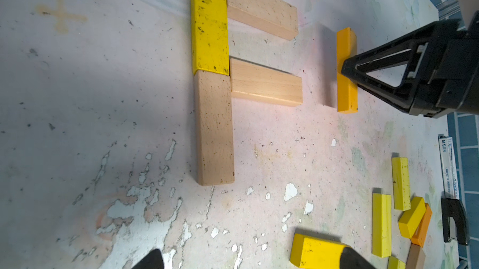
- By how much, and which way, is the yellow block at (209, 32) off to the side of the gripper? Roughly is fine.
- Left by 4 cm.
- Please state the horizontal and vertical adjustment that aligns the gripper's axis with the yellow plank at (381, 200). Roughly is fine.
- Right by 20 cm / down by 11 cm.
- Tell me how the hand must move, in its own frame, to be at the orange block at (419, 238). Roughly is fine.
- Right by 32 cm / down by 21 cm / forward by 17 cm.
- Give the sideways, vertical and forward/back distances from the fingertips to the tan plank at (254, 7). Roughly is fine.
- Right by 0 cm / up by 12 cm / forward by 16 cm.
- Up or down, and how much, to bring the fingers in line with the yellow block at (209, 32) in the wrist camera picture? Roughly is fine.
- Up by 10 cm.
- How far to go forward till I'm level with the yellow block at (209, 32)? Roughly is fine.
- Approx. 12 cm.
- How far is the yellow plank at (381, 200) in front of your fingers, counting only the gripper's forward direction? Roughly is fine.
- Approx. 15 cm.
